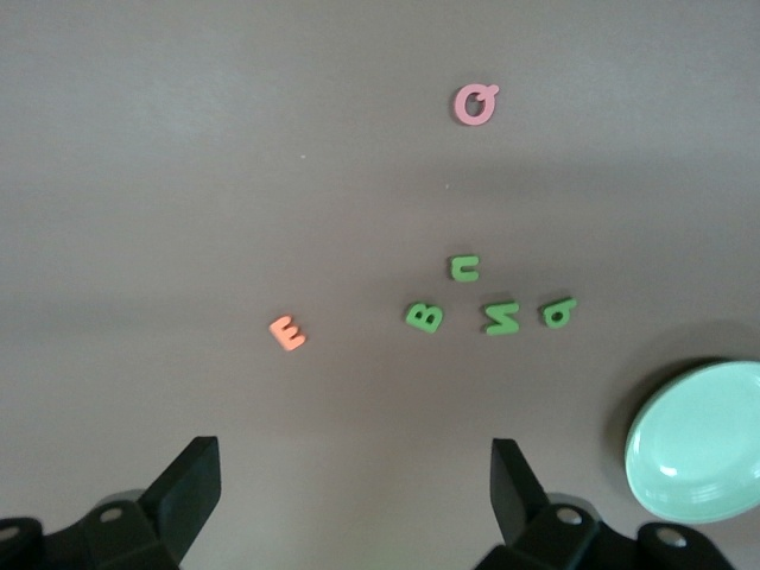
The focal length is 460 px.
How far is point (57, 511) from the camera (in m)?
0.490
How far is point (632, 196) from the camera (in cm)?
41.8
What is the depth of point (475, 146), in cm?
39.6
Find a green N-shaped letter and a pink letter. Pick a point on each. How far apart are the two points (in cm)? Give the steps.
Green N-shaped letter: at (505, 325), depth ≈ 44.3 cm
Pink letter: at (483, 94), depth ≈ 37.6 cm
Difference in the image plane ≈ 19.8 cm
Depth difference = 44.3 − 37.6 = 6.7 cm
Straight-line distance = √(difference in the image plane² + depth difference²) = √(19.8² + 6.7²) = 20.9 cm
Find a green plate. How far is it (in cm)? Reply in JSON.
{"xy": [692, 448], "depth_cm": 50.8}
